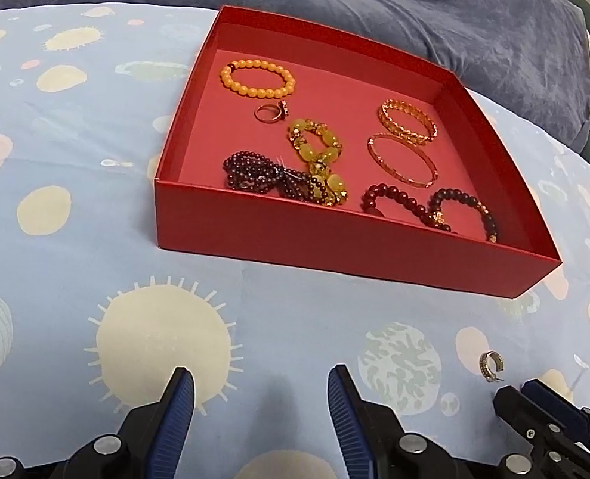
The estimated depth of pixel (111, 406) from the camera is 13 centimetres.
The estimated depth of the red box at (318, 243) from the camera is 18 centimetres.
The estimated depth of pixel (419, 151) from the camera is 29 centimetres.
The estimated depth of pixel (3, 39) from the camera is 27 centimetres.
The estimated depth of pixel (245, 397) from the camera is 15 centimetres.
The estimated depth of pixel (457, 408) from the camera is 17 centimetres.
